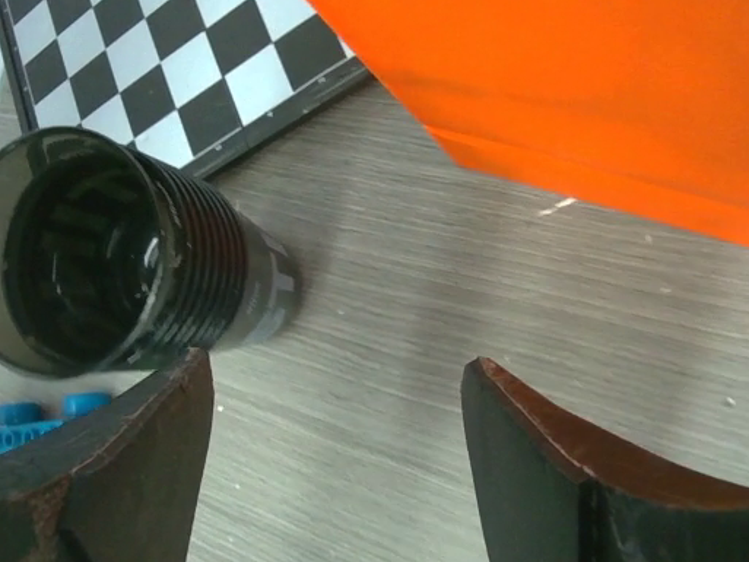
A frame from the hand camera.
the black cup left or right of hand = Left
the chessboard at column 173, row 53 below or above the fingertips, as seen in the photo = Above
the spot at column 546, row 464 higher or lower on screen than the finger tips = Lower
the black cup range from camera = 28.8 cm
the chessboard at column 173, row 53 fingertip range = 30.9 cm
